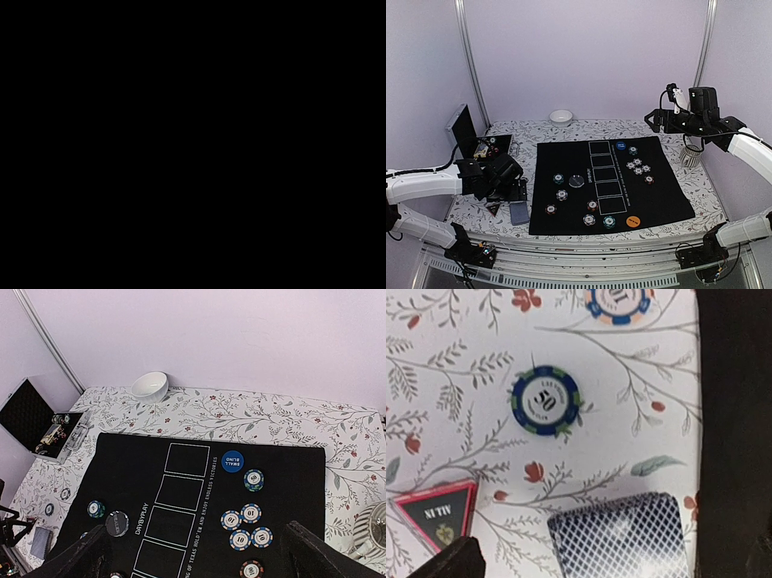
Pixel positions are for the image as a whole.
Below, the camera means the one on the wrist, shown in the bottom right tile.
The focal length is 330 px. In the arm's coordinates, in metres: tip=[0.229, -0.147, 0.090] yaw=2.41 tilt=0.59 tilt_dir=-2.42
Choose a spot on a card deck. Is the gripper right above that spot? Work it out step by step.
Card deck: pixel (623, 556)
Spot straight below the gripper: (606, 515)
Gap right in the picture ≈ 0.008 m
Gap up in the picture ≈ -0.022 m
Picture right, in the arm's axes = (cos(yaw), sin(yaw)) = (cos(2.41), sin(2.41)) = (-0.744, 0.668)
Picture up, in the arm's axes = (-sin(yaw), cos(yaw)) = (-0.668, -0.744)
Move = gap right * picture right + gap up * picture up = 0.008 * (-0.744, 0.668) + (-0.022) * (-0.668, -0.744) = (0.009, 0.022) m
Goal = tip + move = (0.229, -0.147) + (0.009, 0.022) = (0.238, -0.125) m
Length of the move = sqrt(0.009^2 + 0.022^2) = 0.024 m
Lined up (within 0.02 m)? 0.024 >= 0.02, so no
